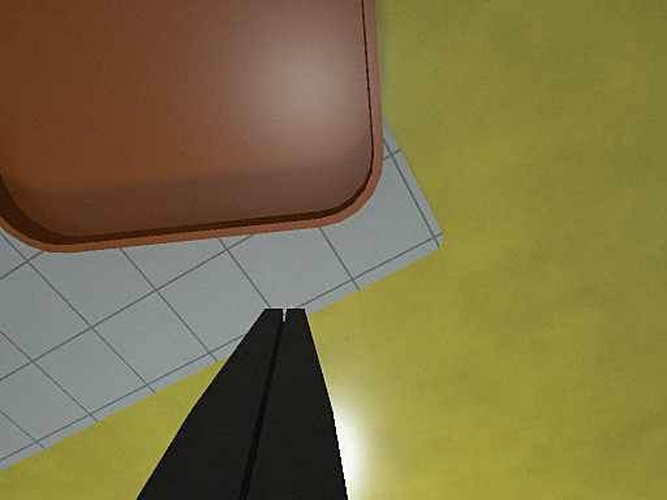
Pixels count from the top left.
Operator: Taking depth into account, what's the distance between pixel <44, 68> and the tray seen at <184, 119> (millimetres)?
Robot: 61
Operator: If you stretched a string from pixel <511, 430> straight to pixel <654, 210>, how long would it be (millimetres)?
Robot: 153
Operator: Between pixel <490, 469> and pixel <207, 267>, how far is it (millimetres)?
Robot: 229
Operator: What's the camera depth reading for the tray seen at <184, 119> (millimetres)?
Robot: 171
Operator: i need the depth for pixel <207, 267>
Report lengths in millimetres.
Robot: 203
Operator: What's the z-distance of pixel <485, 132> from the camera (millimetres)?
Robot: 176
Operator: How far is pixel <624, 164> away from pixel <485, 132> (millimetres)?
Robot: 69
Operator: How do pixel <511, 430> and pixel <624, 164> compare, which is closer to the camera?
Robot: pixel <624, 164>
